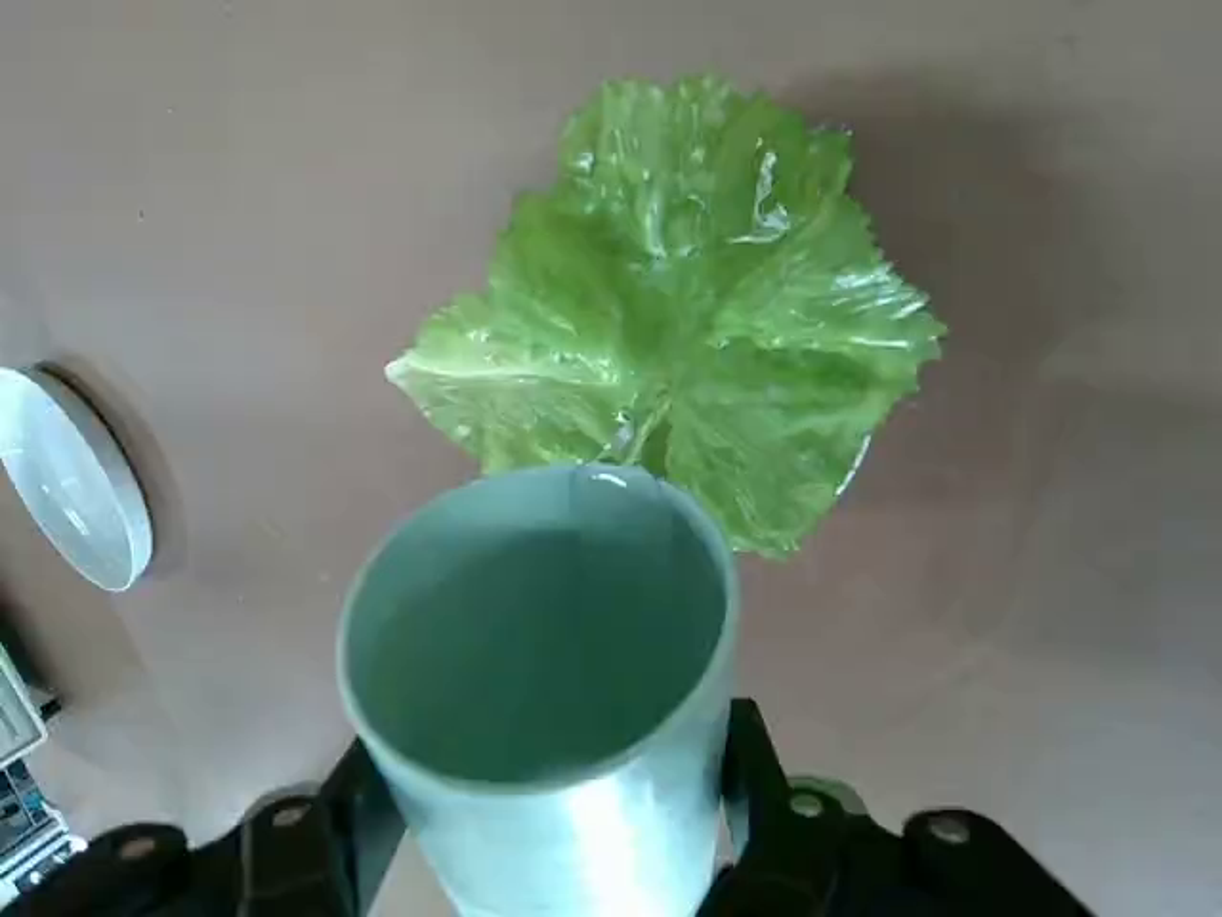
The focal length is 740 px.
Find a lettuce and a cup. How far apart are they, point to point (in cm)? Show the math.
Lettuce: at (694, 314), depth: about 19.3 cm
Cup: at (541, 629), depth: about 16.5 cm
Gap in the image plane: about 8.4 cm
Depth gap = 19.3 - 16.5 = 2.8 cm
Straight-line distance = sqrt(gap in the image plane^2 + depth gap^2) = sqrt(8.4^2 + 2.8^2) = 8.9 cm
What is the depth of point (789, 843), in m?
0.095
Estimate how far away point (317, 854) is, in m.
0.099
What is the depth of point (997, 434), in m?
0.219
